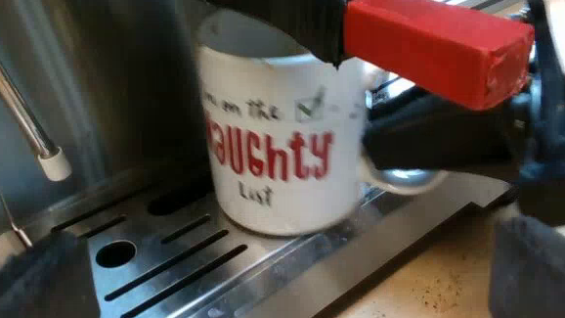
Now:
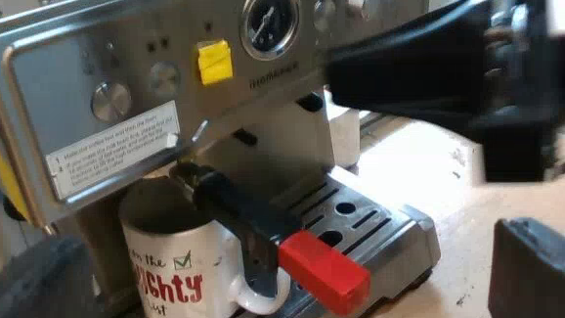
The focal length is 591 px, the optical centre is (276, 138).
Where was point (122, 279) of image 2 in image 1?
[107, 163]
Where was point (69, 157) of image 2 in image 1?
out of view
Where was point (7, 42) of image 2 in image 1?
out of view
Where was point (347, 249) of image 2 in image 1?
hidden
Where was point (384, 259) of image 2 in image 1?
hidden
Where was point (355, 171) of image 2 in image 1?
hidden
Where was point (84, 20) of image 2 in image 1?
out of view
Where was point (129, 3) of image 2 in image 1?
out of view
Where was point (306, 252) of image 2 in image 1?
[401, 8]
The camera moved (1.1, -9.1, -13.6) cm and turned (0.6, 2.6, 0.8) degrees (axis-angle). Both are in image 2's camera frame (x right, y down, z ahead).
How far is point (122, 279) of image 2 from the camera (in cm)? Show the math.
Match in image 1: (107, 163)
Lens distortion: small
Without the rotation = (107, 163) rotated by (-0.6, -2.6, -0.8) degrees = (78, 172)
Parallax in y = 172 - 279 = -107 px
Pixels from centre = 172 - 138 = 34 px
Depth = (focal length * move down - pixels from centre * move ahead) / parallax = (591 * (-9.1) - 34 * (-13.6)) / (-107) = (-5378.1 - (-462.4)) / (-107) = -4915.7 / (-107) = 45.9 cm
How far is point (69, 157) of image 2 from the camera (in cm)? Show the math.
Match in image 1: out of view, so can't triangulate
Depth by eye ~ 27.3 cm
